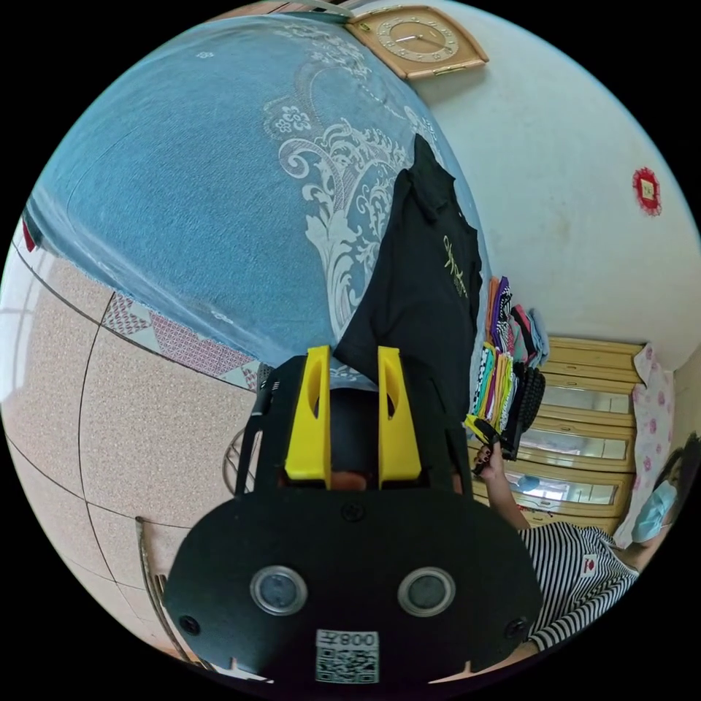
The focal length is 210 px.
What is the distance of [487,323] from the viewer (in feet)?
4.107

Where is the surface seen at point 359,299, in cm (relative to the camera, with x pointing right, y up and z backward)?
(0.9, 8.2, -28.8)

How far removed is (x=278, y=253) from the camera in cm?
19.0

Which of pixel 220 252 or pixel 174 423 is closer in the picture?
pixel 220 252

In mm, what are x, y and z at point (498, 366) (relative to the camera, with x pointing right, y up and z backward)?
(912, -62, -1103)

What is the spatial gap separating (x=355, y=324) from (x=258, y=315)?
0.129m

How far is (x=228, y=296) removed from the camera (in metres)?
0.181

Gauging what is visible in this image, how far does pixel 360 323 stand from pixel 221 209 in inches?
8.51

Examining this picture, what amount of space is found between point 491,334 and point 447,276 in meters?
0.959

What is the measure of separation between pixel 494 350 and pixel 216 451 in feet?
5.616

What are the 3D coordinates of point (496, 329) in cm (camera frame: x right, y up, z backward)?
(99.0, 18.9, -120.9)

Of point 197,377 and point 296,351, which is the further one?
point 197,377

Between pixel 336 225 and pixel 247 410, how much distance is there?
3.097ft

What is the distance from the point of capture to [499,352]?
1.148m

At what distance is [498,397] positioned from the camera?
104.5 cm

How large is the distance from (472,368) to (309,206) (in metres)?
1.068

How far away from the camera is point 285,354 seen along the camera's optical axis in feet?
0.938

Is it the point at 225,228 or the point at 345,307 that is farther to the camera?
the point at 345,307

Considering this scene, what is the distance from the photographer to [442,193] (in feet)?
1.808

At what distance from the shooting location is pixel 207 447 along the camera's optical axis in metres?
0.769

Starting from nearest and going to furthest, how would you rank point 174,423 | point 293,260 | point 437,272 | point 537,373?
point 293,260 < point 437,272 < point 174,423 < point 537,373

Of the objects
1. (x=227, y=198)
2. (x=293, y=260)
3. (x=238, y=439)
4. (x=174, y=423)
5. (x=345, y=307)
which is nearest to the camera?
(x=227, y=198)

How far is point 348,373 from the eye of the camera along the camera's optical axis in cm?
35.1
